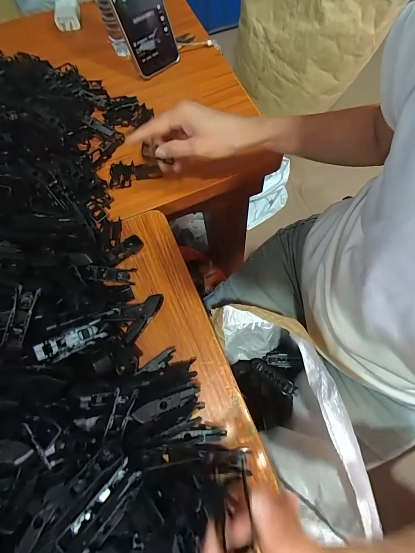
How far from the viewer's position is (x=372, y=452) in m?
0.41

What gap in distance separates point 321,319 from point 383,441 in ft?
0.67

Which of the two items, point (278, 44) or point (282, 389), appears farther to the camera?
point (278, 44)

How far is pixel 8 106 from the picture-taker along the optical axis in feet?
1.31

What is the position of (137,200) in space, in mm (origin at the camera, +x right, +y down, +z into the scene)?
(-94, -108, 411)

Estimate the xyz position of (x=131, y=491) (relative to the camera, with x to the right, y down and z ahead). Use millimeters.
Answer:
(-59, 172, 266)

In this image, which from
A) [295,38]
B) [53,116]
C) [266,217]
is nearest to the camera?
[53,116]

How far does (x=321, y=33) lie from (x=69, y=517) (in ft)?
3.00

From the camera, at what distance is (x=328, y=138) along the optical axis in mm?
337

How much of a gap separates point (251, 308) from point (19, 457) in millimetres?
238

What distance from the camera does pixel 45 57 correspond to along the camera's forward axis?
497 mm

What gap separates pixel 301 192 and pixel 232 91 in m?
0.61

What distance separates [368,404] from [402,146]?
0.35 m

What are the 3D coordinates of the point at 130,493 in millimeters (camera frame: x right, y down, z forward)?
(-60, 173, 265)

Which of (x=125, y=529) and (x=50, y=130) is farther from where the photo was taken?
(x=50, y=130)

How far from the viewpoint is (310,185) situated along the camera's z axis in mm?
975

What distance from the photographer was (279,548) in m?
0.17

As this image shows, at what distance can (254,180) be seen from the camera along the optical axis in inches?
17.84

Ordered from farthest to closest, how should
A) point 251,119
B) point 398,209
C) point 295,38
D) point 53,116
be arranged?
point 295,38 > point 53,116 > point 251,119 > point 398,209

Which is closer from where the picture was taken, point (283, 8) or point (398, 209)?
point (398, 209)

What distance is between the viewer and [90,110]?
46.2 centimetres

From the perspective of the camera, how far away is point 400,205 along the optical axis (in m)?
0.19

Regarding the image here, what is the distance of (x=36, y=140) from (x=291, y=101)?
0.66 metres
